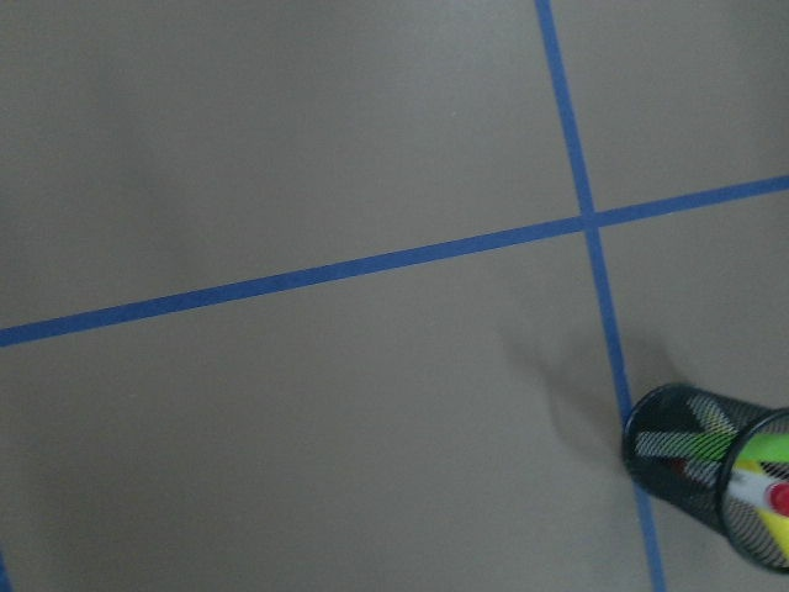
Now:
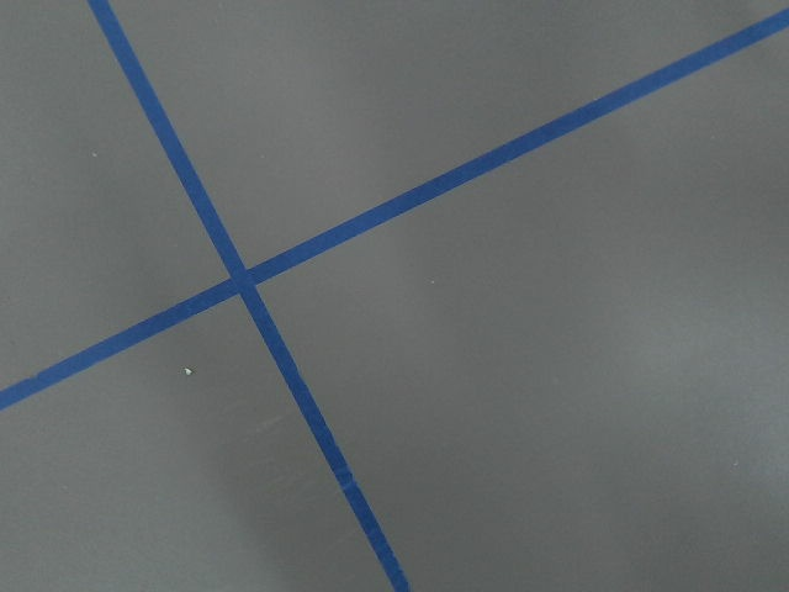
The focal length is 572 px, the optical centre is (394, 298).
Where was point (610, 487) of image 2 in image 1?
out of view
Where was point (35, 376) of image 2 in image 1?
out of view
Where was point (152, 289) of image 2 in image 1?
out of view
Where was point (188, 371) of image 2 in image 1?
out of view
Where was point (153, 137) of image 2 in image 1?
out of view
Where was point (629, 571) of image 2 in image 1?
out of view
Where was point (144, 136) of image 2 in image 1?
out of view
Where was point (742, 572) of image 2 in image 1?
out of view
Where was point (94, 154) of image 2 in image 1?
out of view
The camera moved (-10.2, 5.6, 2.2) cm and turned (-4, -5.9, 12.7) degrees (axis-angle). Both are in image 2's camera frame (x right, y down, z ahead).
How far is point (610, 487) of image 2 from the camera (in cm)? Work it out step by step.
In image 1: out of view, so can't triangulate
Estimated depth ~ 35.4 cm
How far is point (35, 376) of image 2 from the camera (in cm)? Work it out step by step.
In image 1: out of view, so can't triangulate
Estimated depth ~ 33.3 cm
